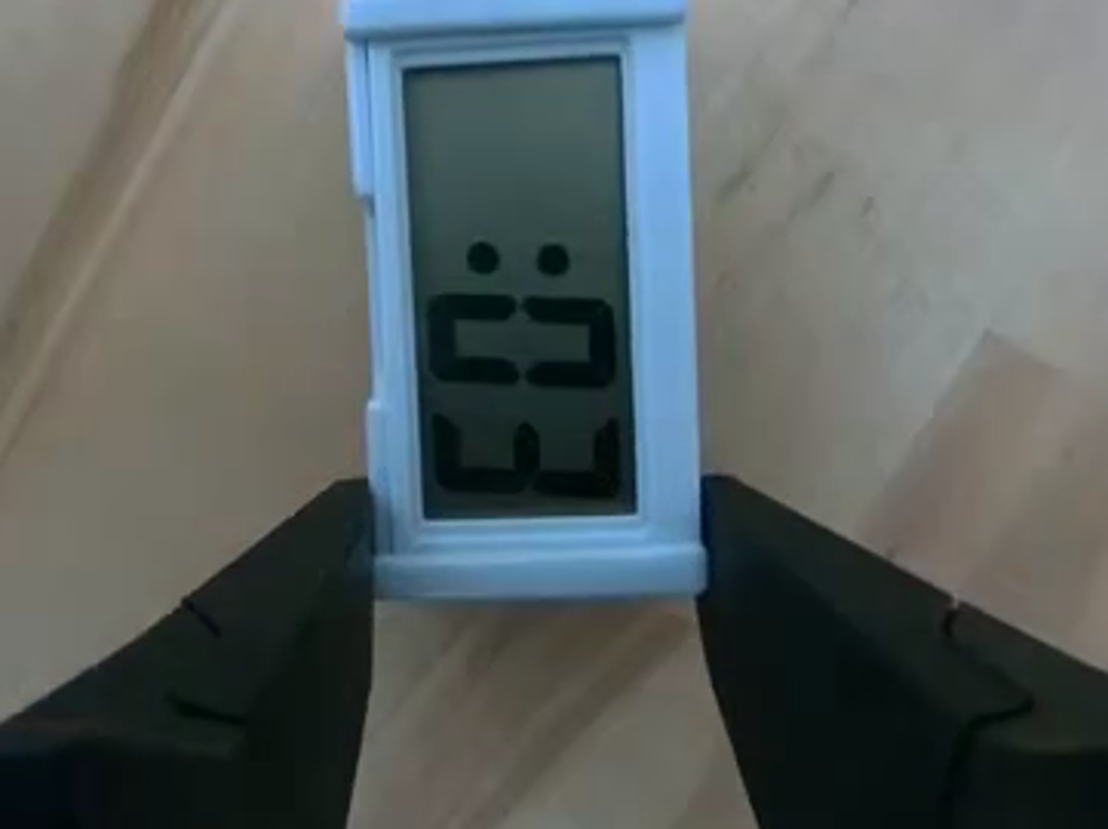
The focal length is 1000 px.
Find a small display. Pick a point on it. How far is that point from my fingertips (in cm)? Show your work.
Where the fingertips would meet: pixel (543, 515), depth: about 11.0 cm
Small display: pixel (514, 133), depth: about 9.9 cm
Forward = object depth - fingertip depth = 9.9 - 11.0 = -1.1 cm
Right of the fingertips: about -0.4 cm
Down from the fingertips: about -4.0 cm
Distance = sqrt(forward^2 + right^2 + down^2) = sqrt((-1.1)^2 + (-0.4)^2 + (-4.0)^2) = 4.2 cm
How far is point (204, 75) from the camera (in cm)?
10.9
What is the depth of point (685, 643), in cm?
11.8
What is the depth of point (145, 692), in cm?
6.1
